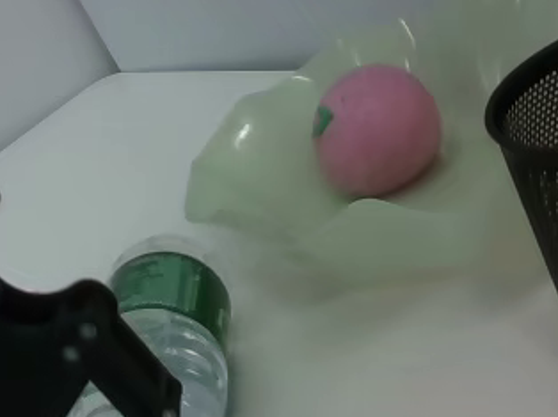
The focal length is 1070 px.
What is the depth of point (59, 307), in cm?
33.6
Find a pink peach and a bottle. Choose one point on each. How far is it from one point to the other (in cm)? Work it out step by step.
Pink peach: at (379, 130), depth ≈ 51.6 cm
Bottle: at (176, 334), depth ≈ 42.2 cm
Gap in the image plane ≈ 13.3 cm
Depth gap = 51.6 - 42.2 = 9.4 cm
Straight-line distance = sqrt(gap in the image plane^2 + depth gap^2) = sqrt(13.3^2 + 9.4^2) = 16.3 cm
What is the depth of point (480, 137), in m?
0.539
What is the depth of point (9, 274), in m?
0.703
